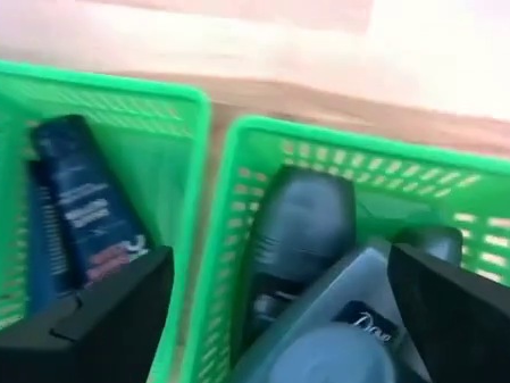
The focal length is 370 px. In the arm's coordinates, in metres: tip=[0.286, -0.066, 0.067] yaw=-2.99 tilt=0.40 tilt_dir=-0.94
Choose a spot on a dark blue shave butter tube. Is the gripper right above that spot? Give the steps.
Dark blue shave butter tube: pixel (103, 227)
Where the gripper would land: (299, 252)
Gap right in the image ≈ -0.094 m
Gap up in the image ≈ 0.006 m
Image right, in the arm's axes = (cos(yaw), sin(yaw)) = (cos(-2.99), sin(-2.99)) = (-0.989, -0.151)
Image up, in the arm's axes = (-sin(yaw), cos(yaw)) = (0.151, -0.989)
Move = gap right · image right + gap up · image up = -0.094 · (-0.989, -0.151) + 0.006 · (0.151, -0.989) = (0.094, 0.008) m
Goal = tip + move = (0.286, -0.066) + (0.094, 0.008) = (0.380, -0.058) m
Length of the move = √(0.094² + 0.008²) = 0.094 m
Lined up (within 0.02 m)? 0.094 ≥ 0.02, so no
